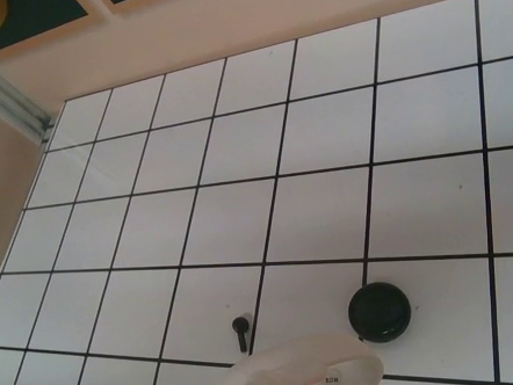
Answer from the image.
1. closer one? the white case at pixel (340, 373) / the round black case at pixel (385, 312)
white case
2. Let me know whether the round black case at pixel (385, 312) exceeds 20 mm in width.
Yes.
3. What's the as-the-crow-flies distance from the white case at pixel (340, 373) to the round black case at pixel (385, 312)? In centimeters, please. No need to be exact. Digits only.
25
